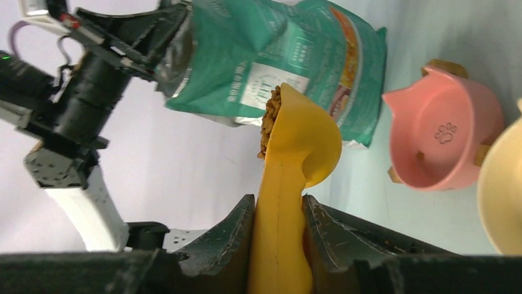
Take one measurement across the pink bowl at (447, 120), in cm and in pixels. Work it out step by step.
Real size ≈ 12.6 cm
Edge pixels: (390, 134), (503, 119)
Size in the image = √((503 - 390)² + (134 - 119)²) = 114 px
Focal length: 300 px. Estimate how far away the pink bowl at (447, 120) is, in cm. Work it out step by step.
Depth = focal length × real size / size in the image = 300 × 12.6 / 114 = 33.2 cm
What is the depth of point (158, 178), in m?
0.841
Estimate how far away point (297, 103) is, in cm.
18.6
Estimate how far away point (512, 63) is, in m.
0.284
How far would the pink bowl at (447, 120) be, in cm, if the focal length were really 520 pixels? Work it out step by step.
Depth = focal length × real size / size in the image = 520 × 12.6 / 114 = 57.5 cm
